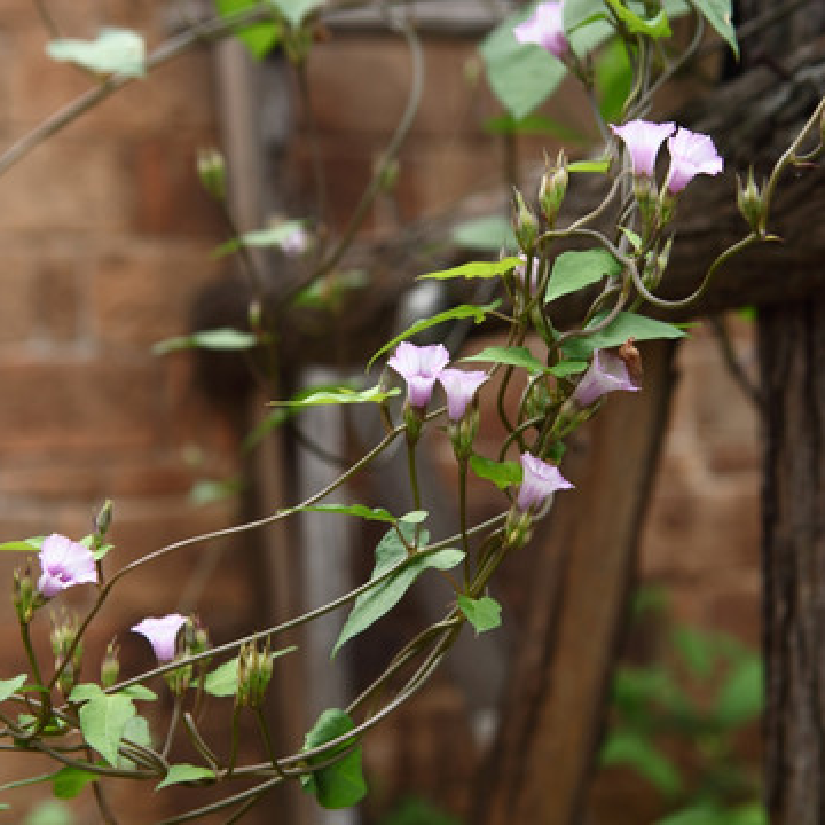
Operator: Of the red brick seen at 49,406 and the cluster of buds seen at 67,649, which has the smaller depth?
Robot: the cluster of buds
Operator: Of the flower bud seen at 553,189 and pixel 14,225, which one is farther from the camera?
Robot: pixel 14,225
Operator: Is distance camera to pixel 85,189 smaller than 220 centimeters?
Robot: yes
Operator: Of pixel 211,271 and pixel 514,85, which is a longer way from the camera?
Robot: pixel 211,271
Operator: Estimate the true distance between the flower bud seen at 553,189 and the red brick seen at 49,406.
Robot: around 99 centimeters
